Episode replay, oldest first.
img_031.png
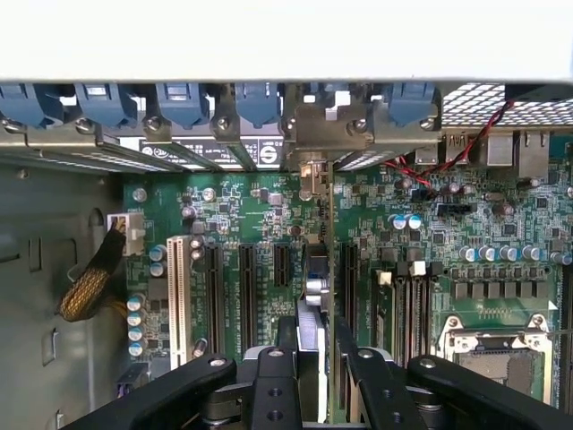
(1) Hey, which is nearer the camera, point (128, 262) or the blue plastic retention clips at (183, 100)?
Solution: The blue plastic retention clips at (183, 100).
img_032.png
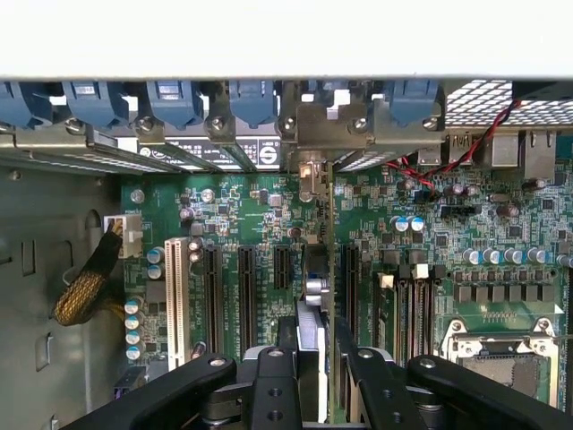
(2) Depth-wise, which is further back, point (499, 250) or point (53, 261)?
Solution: Point (499, 250).
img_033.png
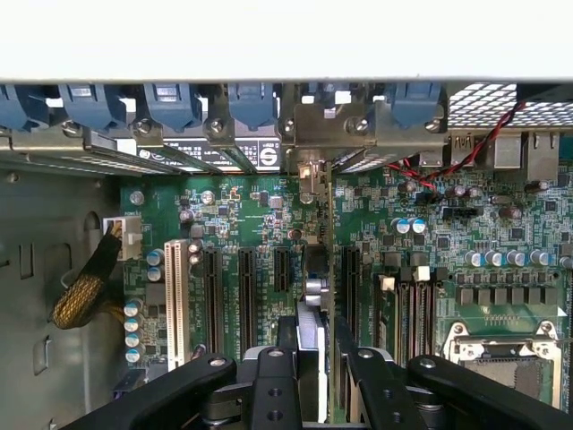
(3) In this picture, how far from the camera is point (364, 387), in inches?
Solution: 3.4 inches.
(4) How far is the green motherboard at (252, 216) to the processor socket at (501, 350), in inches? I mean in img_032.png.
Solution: 6.9 inches.
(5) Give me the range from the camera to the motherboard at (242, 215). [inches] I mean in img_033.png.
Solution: 8.3 inches.
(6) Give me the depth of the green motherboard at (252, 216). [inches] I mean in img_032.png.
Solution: 8.3 inches.
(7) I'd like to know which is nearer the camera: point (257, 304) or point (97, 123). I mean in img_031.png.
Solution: Point (97, 123).
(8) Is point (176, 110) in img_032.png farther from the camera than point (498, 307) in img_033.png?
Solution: No.
